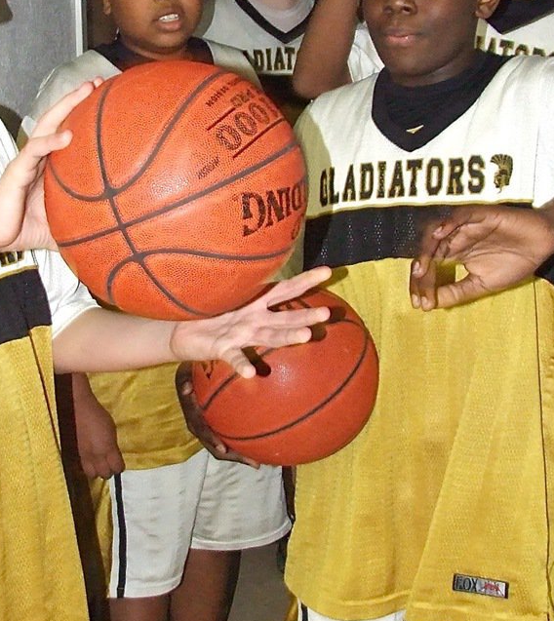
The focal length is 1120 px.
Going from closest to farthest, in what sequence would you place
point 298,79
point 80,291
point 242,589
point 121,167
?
point 121,167, point 80,291, point 298,79, point 242,589

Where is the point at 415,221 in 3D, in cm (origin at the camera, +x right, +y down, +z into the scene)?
(21, -14, 177)

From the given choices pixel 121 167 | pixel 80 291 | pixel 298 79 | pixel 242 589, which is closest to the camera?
pixel 121 167

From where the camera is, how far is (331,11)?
2.10 metres

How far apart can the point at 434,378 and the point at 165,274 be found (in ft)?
1.80

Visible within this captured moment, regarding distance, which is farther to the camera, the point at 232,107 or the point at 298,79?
the point at 298,79

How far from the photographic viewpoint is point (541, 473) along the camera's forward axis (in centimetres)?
174

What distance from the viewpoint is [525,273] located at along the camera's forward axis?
4.75 feet

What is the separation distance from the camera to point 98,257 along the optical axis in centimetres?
142

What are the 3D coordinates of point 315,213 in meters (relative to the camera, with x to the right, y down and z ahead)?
(0.06, -0.16, 1.86)

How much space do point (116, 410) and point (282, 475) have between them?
0.50 metres

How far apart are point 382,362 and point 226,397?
10.1 inches

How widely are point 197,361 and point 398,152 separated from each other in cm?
45

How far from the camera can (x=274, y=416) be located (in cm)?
170

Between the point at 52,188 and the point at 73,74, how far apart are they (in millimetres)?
868

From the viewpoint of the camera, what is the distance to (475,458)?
5.76ft

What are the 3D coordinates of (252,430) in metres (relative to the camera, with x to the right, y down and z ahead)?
(-0.04, 0.19, 1.73)

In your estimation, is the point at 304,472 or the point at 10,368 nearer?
the point at 10,368

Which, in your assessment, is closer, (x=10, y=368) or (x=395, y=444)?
(x=10, y=368)

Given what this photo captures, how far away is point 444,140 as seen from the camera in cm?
175

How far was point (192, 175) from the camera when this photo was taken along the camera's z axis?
4.56 feet

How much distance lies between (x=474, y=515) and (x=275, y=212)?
0.64 meters

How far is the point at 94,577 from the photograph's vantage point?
2900 millimetres
